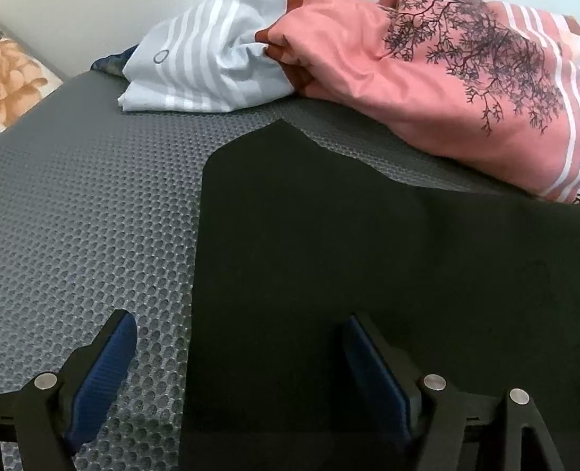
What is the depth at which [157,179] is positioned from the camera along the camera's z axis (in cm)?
19.0

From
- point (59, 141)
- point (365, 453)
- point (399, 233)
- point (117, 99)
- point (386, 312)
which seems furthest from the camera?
point (117, 99)

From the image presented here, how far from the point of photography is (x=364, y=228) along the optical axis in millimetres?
148

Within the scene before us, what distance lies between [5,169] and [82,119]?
8.1cm

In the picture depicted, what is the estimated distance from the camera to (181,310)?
136mm

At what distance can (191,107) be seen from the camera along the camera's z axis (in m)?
0.241

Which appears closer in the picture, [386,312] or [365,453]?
[365,453]

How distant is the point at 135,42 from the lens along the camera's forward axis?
336 mm

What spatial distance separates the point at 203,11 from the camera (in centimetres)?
23.3

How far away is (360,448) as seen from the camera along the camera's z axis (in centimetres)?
9.2

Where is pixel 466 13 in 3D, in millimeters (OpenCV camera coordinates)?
(162, -185, 203)

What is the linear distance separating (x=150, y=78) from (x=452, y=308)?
277 mm

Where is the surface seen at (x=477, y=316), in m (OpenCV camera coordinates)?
(0.092, 0.039, 0.135)

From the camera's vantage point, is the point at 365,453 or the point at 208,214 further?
the point at 208,214

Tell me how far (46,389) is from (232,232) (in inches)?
3.72

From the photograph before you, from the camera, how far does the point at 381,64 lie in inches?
8.92

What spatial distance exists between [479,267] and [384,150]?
13.5 centimetres

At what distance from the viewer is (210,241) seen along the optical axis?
13.2cm

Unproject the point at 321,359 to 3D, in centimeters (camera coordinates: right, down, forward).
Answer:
(1.2, 4.4, 11.1)

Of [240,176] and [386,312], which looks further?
[240,176]

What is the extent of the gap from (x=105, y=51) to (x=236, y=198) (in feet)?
1.240

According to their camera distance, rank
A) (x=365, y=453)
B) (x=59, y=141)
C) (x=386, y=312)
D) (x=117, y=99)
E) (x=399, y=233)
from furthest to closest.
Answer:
(x=117, y=99), (x=59, y=141), (x=399, y=233), (x=386, y=312), (x=365, y=453)
